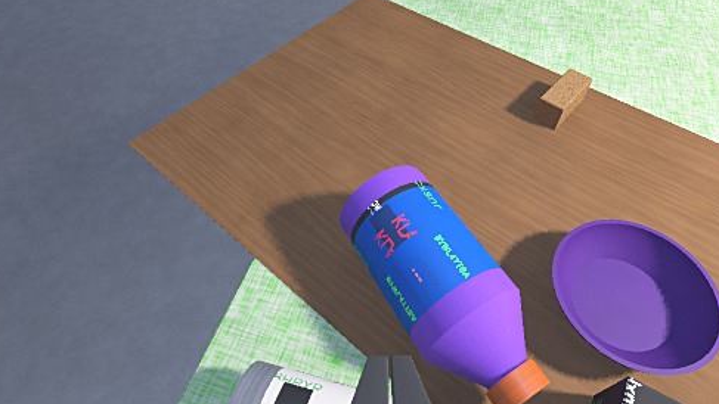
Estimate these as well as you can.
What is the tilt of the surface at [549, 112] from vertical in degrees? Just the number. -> 1
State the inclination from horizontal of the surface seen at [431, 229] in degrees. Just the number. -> 6
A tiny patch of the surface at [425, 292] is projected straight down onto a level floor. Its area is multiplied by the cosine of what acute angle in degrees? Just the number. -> 36
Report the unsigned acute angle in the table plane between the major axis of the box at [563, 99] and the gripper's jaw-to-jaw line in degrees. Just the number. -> 46
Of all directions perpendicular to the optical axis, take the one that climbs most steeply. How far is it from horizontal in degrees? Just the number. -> 34
